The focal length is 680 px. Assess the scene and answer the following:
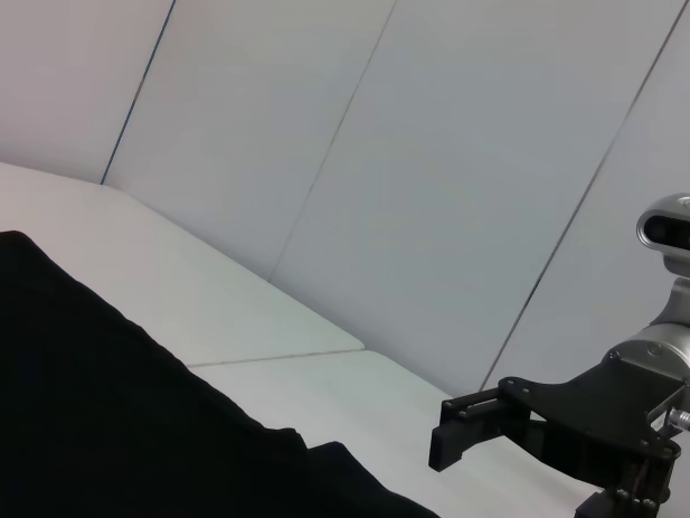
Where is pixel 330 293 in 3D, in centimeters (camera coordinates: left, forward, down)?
(2.3, 107.2, 5.5)

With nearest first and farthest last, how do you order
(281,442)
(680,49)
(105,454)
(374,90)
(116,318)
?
(105,454) < (281,442) < (116,318) < (680,49) < (374,90)

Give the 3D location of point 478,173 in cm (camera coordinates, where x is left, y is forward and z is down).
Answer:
(-19.0, 98.2, -12.2)

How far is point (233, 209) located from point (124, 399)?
0.66 metres

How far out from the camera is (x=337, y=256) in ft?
3.51

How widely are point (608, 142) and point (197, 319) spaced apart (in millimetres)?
577

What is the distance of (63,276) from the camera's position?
0.70 m

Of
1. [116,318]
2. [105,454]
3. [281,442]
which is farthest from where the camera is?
[116,318]

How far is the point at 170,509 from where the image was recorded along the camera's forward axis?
1.374ft

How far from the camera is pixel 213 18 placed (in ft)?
3.88

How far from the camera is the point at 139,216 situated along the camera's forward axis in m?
1.13

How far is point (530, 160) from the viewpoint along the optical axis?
0.95 m

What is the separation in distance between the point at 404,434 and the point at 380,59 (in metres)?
0.59

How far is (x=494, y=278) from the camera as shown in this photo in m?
0.96

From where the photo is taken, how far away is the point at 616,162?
35.63 inches

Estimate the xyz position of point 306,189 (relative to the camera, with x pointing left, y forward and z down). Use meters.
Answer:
(0.061, 1.099, -0.112)

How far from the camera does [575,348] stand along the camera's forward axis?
2.993ft

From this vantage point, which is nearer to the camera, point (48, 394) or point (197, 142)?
point (48, 394)

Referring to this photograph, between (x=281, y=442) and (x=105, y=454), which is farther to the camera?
(x=281, y=442)

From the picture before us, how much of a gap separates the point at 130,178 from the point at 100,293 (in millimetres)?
569

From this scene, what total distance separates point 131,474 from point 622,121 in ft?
2.48

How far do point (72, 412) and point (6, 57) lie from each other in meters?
0.75

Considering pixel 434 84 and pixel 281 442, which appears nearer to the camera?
pixel 281 442
